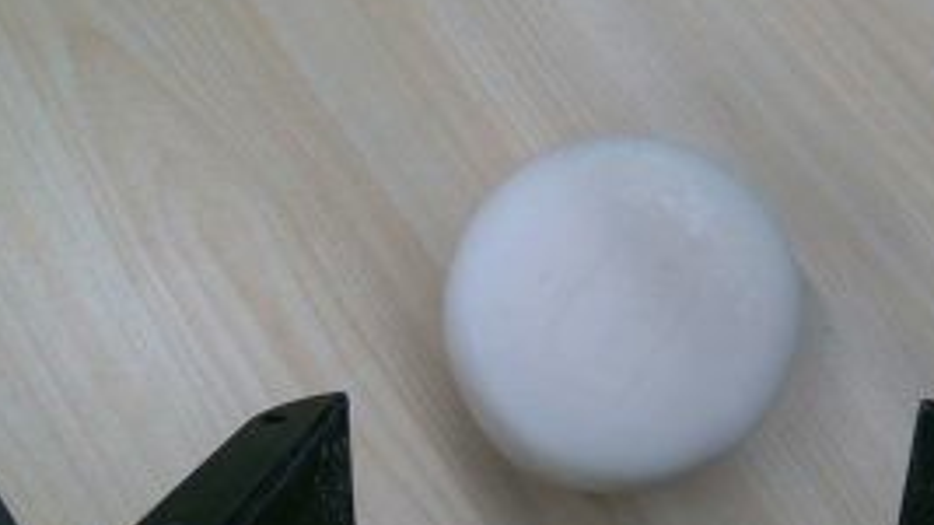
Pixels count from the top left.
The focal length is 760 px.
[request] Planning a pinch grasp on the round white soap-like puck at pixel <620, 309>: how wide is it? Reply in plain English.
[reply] 6.3 cm
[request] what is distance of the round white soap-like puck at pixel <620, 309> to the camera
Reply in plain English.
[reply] 13.1 cm or so.
